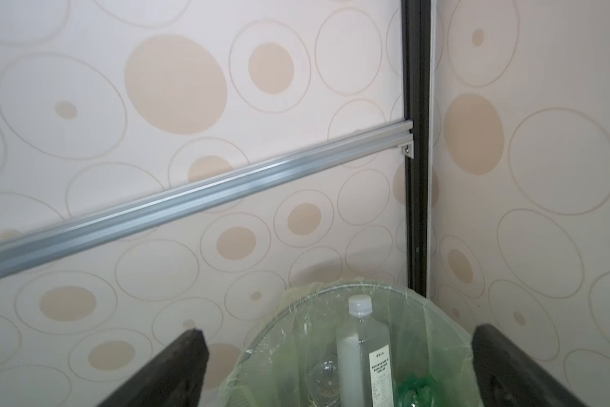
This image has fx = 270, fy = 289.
I need the metal rail at [185, 196] at the green bottle at [414, 400]. Do I move it left or right in the picture?
Right
Considering only the image's vertical axis, to reach the metal rail at [185, 196], which way does the green bottle at [414, 400] need to move?
Up
